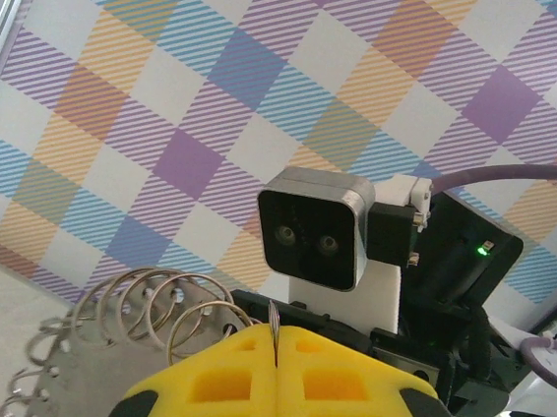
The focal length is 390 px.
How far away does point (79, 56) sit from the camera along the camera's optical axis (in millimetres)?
566

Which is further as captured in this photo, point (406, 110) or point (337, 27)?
point (406, 110)

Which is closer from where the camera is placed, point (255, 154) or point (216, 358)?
point (216, 358)

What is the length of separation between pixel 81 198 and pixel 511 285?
0.767 m

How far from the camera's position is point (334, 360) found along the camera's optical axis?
7.4 centimetres

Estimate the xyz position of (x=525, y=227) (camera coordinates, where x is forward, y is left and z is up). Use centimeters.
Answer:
(65.7, -41.9, -3.3)

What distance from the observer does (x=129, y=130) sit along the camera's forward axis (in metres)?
0.603

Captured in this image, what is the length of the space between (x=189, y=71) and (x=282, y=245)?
486 mm

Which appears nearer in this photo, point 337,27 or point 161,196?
point 337,27

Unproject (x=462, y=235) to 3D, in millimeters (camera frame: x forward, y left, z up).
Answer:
(214, -101, -15)

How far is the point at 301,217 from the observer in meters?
0.151

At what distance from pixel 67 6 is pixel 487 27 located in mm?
607

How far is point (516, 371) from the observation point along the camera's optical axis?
265mm

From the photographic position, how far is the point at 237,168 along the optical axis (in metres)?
0.624

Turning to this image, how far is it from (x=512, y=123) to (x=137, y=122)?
58.5 cm

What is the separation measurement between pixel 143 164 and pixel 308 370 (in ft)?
1.979

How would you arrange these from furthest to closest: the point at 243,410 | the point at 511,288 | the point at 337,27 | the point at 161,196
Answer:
the point at 511,288
the point at 161,196
the point at 337,27
the point at 243,410

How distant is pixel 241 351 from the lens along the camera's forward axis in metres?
0.078

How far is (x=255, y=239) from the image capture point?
66.5 centimetres

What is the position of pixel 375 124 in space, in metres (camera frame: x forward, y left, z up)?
(0.599, -0.150, 0.131)

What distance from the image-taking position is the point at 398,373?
0.226ft

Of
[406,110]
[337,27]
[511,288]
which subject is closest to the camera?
[337,27]

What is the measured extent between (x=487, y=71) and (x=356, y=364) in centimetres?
62.6
